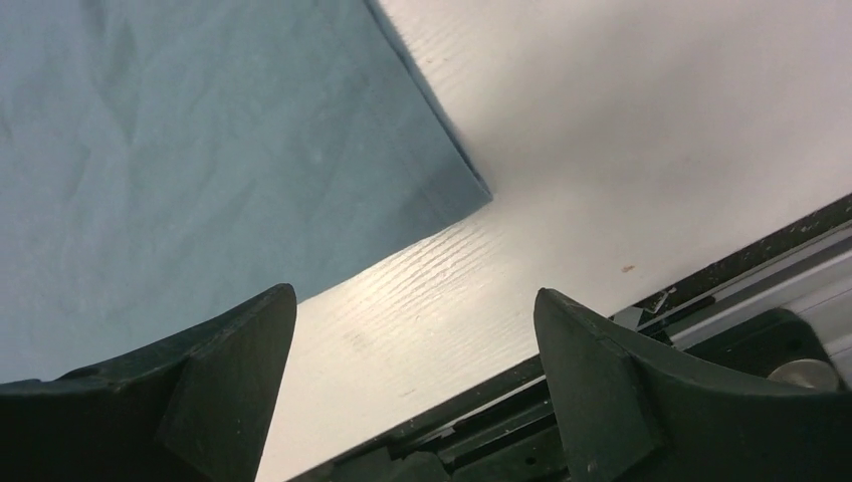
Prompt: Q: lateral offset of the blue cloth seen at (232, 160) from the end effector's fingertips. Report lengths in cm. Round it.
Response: left: 9 cm

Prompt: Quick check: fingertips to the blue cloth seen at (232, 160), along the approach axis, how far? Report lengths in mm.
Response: approximately 76 mm

